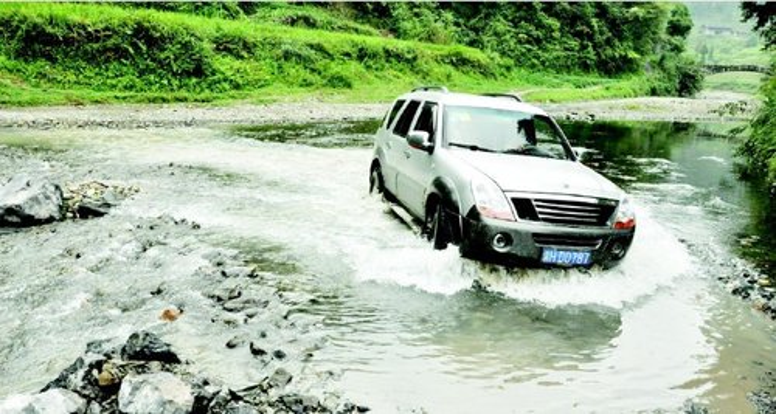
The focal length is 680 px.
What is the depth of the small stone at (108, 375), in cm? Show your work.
Opposite edges: (108, 361), (108, 386)
Physical size ≈ 15.7 cm
Apparent size = 386 - 361 = 25 px
Depth = focal length * physical size / apparent size = 680 * 15.7 / 25 = 427.0 cm
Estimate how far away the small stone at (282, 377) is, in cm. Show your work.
Opposite edges: (269, 377), (293, 377)
Physical size ≈ 17.0 cm
Apparent size = 293 - 269 = 24 px
Depth = focal length * physical size / apparent size = 680 * 17.0 / 24 = 481.7 cm
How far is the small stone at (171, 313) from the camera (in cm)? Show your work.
Opposite edges: (160, 313), (183, 313)
Physical size ≈ 19.9 cm
Apparent size = 183 - 160 = 23 px
Depth = focal length * physical size / apparent size = 680 * 19.9 / 23 = 588.3 cm
